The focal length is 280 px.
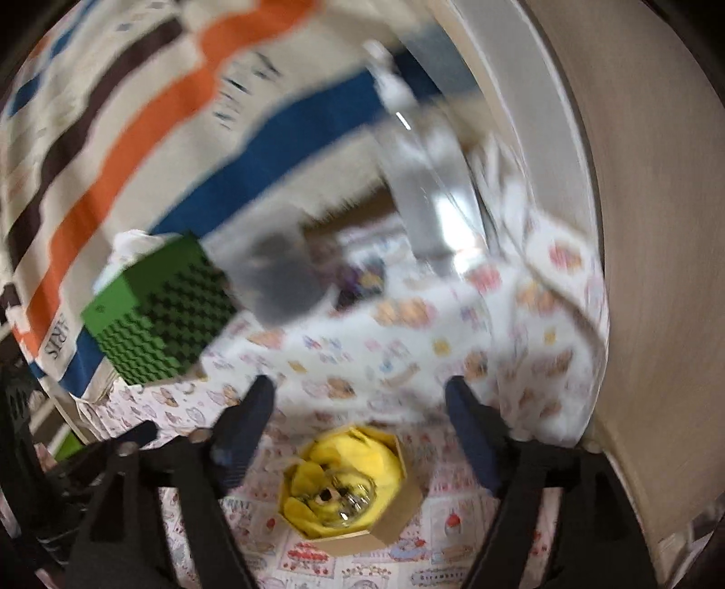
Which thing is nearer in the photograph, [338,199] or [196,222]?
[338,199]

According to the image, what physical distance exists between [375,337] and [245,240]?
13.8 centimetres

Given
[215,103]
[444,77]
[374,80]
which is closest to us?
[444,77]

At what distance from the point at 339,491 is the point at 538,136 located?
1.240 ft

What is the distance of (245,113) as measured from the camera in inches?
8.18

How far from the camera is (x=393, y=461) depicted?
0.668 ft

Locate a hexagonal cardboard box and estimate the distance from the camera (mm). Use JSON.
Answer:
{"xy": [389, 527], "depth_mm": 155}

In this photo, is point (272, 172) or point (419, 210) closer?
point (419, 210)

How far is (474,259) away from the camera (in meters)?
0.224

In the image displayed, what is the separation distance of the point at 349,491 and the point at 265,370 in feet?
0.473

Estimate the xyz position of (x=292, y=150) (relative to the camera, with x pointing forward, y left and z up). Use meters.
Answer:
(0.228, 0.065, 0.147)

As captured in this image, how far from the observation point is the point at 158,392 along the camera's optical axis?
31.2cm

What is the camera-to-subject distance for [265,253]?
0.752ft

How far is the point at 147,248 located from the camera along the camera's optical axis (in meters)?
0.244

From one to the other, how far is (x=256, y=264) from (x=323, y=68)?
202 mm

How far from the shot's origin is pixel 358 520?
0.167 metres

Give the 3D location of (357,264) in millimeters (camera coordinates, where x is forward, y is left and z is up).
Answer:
(305, 4, 45)

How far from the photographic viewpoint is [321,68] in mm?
190
